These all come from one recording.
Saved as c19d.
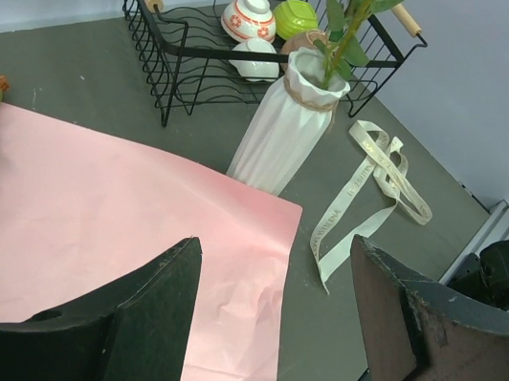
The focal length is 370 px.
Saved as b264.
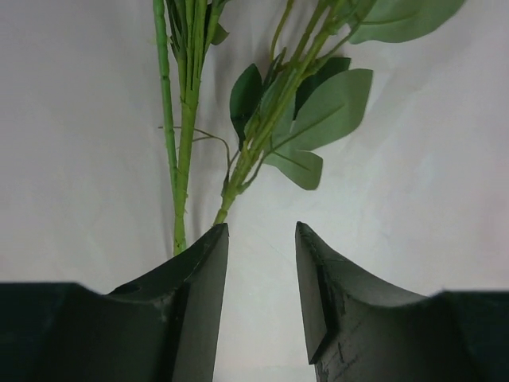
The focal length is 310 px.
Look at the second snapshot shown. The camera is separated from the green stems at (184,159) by 171 millimetres.
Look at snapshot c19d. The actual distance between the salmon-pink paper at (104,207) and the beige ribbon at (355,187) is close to 406 millimetres.
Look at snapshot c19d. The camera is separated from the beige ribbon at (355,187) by 652 millimetres.
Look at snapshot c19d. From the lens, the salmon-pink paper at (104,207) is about 481 millimetres away.
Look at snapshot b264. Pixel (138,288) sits 75 millimetres from the camera.
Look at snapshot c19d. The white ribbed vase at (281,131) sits 411 millimetres from the camera.
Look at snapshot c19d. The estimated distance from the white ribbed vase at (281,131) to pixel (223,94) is 286 millimetres.
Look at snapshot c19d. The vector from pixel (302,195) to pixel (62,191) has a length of 342 millimetres.
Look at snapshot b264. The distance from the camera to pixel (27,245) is 228 millimetres.
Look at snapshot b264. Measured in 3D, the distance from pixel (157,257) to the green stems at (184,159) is 103 millimetres.
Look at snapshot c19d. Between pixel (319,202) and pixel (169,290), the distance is 517 millimetres.
